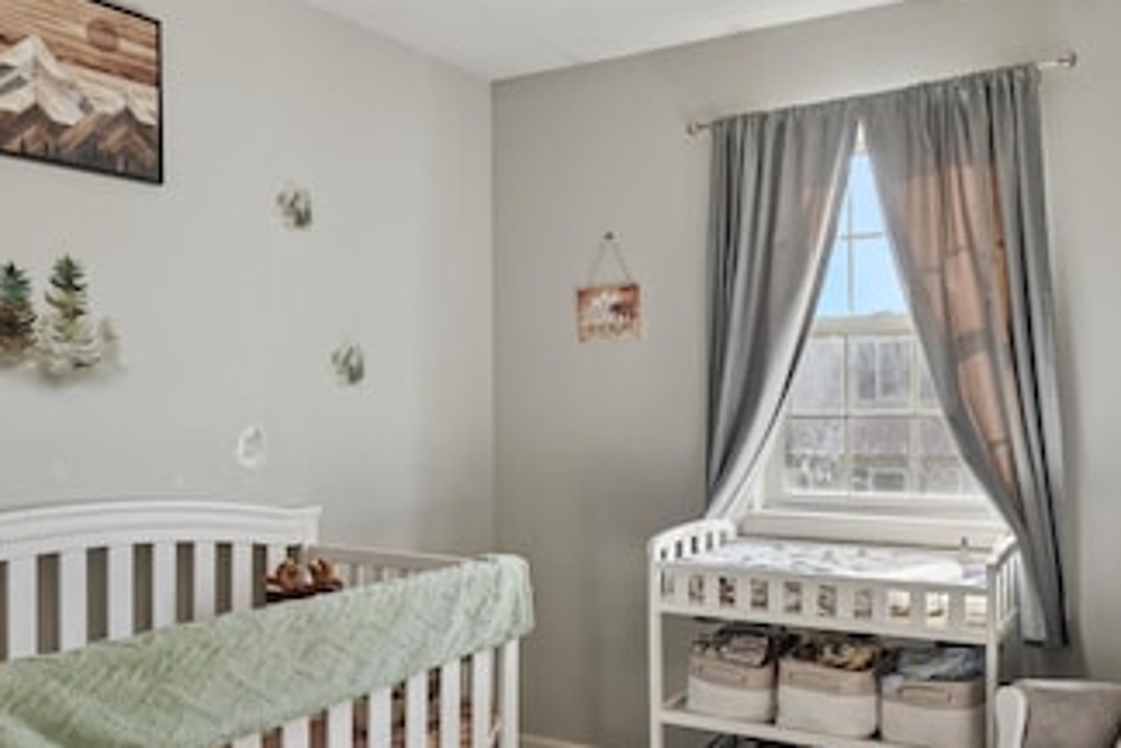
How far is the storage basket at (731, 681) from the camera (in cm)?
273.2
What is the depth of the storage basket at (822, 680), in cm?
257.2
